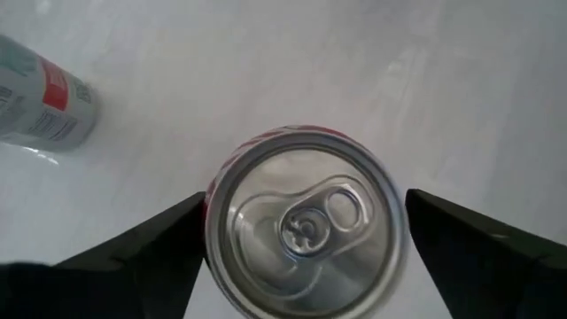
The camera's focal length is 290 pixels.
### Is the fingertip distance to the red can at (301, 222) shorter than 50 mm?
yes

